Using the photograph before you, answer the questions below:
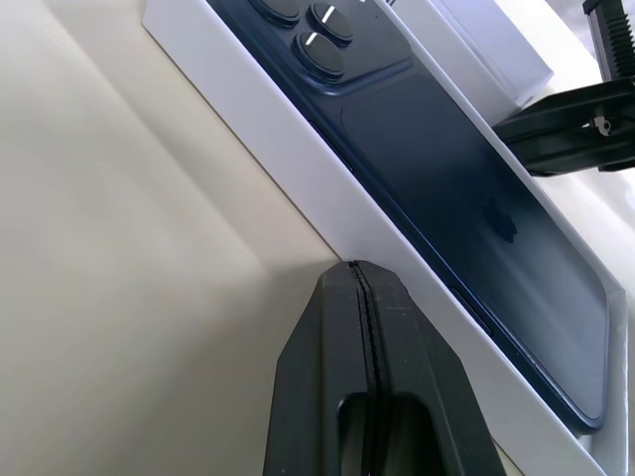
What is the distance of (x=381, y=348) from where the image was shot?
0.209ft

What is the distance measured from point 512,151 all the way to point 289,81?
0.134 metres

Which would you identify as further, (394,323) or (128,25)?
(128,25)

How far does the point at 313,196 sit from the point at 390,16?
105 mm

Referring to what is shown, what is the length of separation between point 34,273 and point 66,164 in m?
0.028

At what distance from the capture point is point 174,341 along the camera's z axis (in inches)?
3.13

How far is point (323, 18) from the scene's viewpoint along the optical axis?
0.371ft

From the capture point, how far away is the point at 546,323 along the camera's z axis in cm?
10.4

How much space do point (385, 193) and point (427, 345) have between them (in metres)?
0.040

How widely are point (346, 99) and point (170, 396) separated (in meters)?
0.081

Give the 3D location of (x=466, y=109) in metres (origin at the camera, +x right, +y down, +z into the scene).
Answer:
(0.059, -0.052, 0.155)

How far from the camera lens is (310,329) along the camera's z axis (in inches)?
2.72

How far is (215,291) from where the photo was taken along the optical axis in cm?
9.1

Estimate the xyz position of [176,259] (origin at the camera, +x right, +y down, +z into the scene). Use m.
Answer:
(-0.033, 0.004, 0.090)

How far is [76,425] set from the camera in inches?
2.61

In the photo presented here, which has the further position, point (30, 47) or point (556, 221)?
point (556, 221)

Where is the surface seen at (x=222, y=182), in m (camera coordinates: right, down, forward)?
(-0.024, -0.014, 0.098)

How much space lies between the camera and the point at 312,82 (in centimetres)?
9.9

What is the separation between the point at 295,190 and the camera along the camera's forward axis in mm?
103

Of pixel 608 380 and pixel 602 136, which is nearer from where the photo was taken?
pixel 608 380

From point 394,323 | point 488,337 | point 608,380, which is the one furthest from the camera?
point 608,380

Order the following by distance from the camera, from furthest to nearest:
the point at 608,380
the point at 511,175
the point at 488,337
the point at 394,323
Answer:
the point at 511,175
the point at 608,380
the point at 488,337
the point at 394,323

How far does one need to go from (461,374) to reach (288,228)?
5.6 centimetres
